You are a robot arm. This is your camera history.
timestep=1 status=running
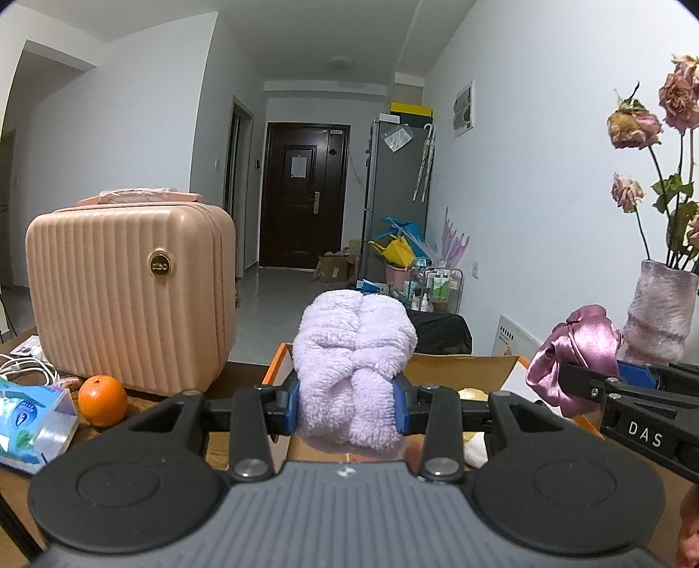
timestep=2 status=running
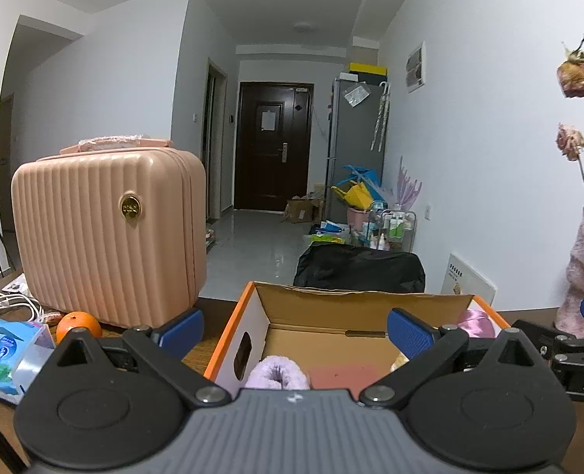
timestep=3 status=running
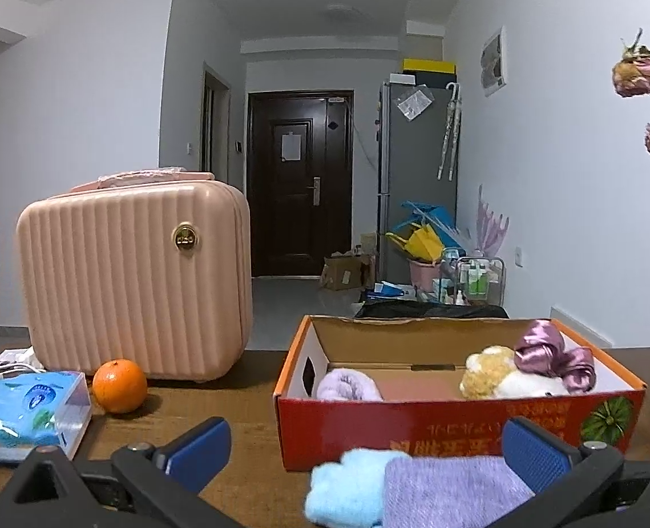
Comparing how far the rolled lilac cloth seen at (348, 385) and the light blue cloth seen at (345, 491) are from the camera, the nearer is the light blue cloth.
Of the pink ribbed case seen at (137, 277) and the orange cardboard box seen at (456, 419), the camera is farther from the pink ribbed case.
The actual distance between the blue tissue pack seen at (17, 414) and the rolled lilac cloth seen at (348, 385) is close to 0.31 m.
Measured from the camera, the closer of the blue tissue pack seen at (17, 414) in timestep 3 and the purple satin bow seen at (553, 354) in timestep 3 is the blue tissue pack.
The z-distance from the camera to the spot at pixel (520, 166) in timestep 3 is 1.77 m.
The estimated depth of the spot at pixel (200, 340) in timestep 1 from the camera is 0.33 m.
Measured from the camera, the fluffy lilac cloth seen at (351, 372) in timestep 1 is 0.13 m away.
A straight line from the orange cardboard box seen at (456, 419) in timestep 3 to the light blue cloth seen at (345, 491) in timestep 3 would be 0.11 m long.
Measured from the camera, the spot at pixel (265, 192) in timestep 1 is 4.42 m away.
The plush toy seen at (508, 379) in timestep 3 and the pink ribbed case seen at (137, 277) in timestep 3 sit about 0.41 m from each other.
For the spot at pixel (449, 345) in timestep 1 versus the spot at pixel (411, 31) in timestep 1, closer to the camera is the spot at pixel (449, 345) in timestep 1.
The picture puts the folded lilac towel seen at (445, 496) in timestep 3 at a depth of 0.20 m.
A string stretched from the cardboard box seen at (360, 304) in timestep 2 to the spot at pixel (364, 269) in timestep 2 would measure 0.72 m.
